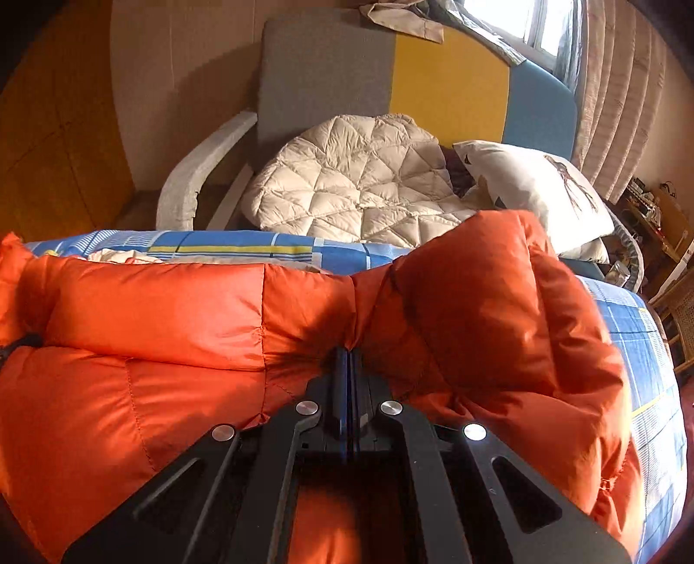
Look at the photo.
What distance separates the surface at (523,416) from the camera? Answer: about 7.2 centimetres
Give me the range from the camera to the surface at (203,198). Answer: about 107.1 centimetres
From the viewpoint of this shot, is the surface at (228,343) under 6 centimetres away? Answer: no
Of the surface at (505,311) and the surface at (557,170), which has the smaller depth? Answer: the surface at (505,311)
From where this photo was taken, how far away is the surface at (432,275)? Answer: about 11.1 centimetres
